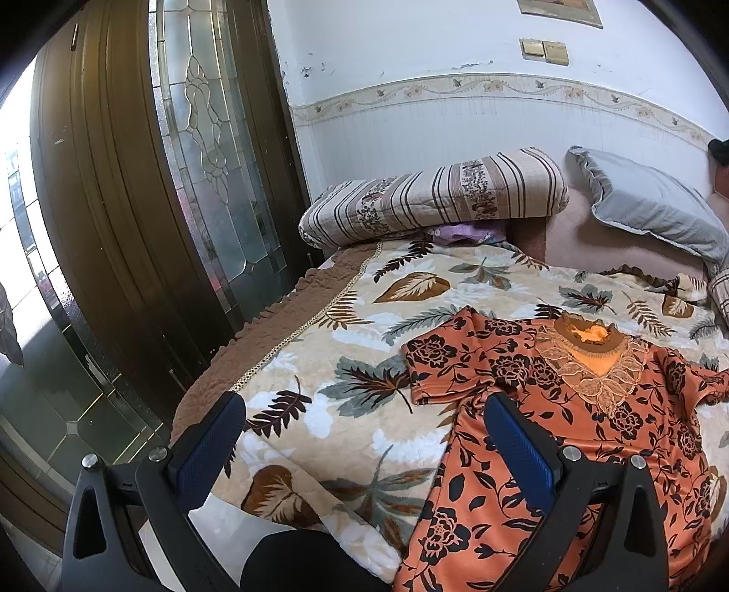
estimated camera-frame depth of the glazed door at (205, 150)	69.4 centimeters
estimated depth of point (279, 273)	112.2 centimeters
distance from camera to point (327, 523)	23.2 centimeters
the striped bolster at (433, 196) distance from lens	59.9 centimeters
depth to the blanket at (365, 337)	51.5 centimeters
